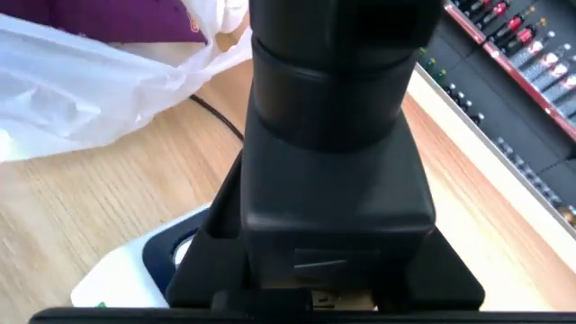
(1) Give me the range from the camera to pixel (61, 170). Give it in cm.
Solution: It's roughly 18.6 centimetres from the lens.
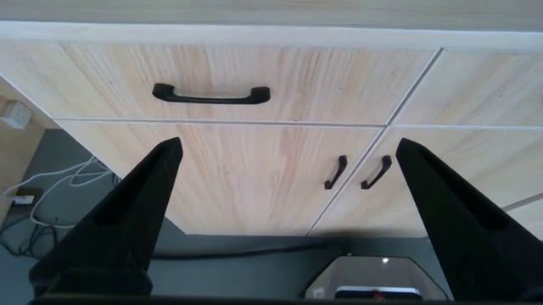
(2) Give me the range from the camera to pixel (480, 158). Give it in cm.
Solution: It's roughly 46.2 centimetres from the lens.
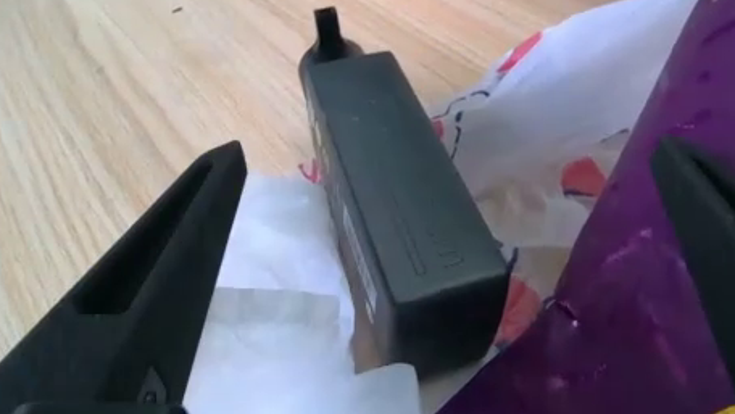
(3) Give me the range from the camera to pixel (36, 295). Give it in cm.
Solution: It's roughly 20.5 centimetres from the lens.
